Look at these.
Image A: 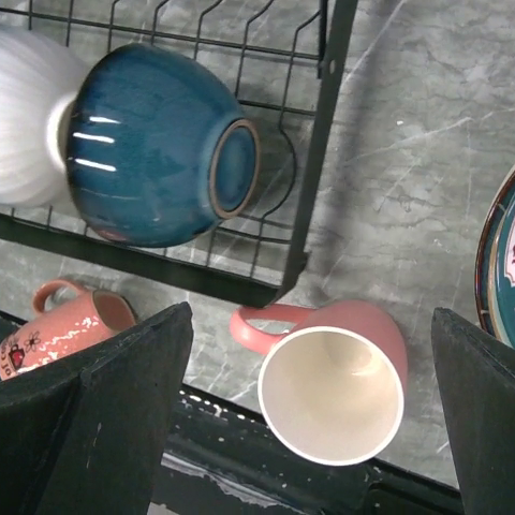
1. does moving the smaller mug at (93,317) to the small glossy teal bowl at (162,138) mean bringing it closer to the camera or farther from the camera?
closer
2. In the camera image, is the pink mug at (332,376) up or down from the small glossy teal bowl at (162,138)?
down
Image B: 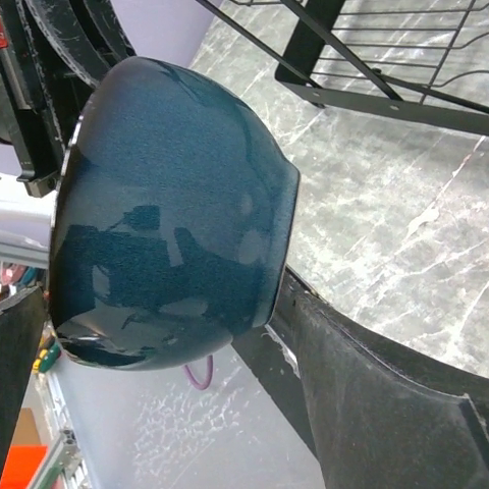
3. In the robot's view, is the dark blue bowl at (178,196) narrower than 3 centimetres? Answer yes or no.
no
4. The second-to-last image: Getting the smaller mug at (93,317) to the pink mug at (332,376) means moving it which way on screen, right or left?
right
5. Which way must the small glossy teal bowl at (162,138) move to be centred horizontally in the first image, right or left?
right
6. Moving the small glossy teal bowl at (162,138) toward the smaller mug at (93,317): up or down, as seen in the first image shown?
down
